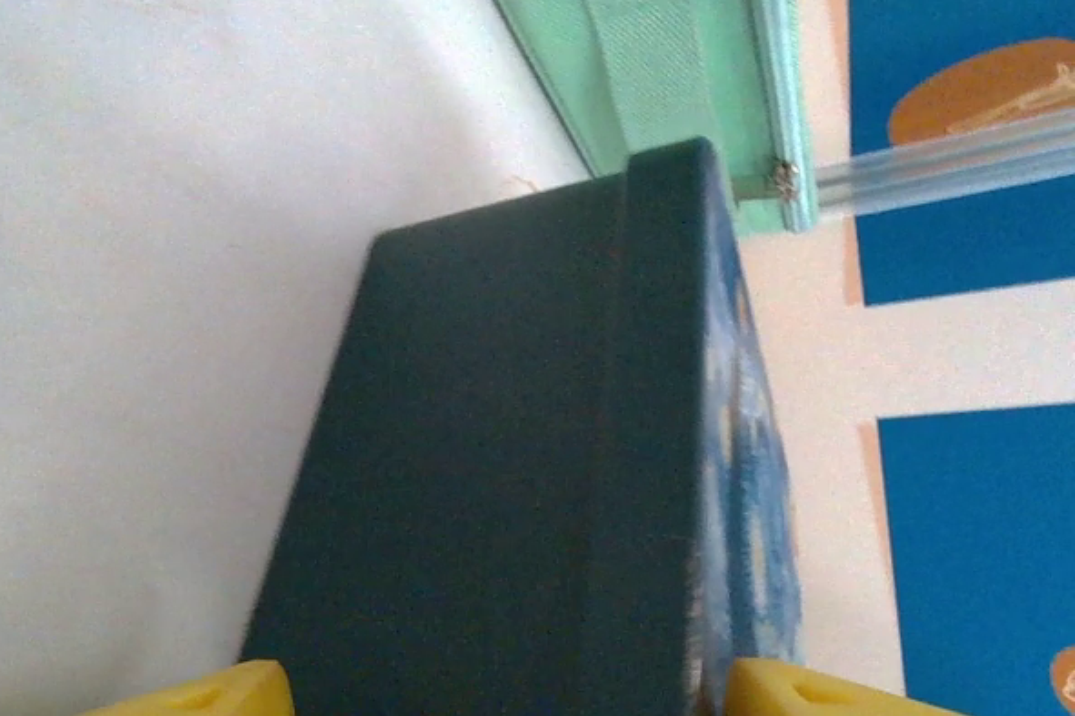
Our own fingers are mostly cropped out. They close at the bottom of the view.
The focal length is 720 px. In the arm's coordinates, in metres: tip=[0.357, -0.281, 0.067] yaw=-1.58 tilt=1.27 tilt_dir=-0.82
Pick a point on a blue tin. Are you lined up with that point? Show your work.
Blue tin: at (530, 487)
Spot straight below the gripper: (505, 697)
Offset right in the image ≈ 0.011 m
Offset up in the image ≈ 0.030 m
Image right, in the arm's axes = (cos(yaw), sin(yaw)) = (cos(-1.58), sin(-1.58)) = (-0.009, -1.000)
Image up, in the arm's axes = (-sin(yaw), cos(yaw)) = (1.000, -0.009)
Move = offset right × image right + offset up × image up = 0.011 × (-0.009, -1.000) + 0.030 × (1.000, -0.009) = (0.030, -0.011) m
New position = tip + move = (0.357, -0.281) + (0.030, -0.011) = (0.387, -0.292) m
Length of the move = √(0.030² + (-0.011)²) = 0.032 m
Lined up (within 0.02 m)? 0.032 ≥ 0.02, so no
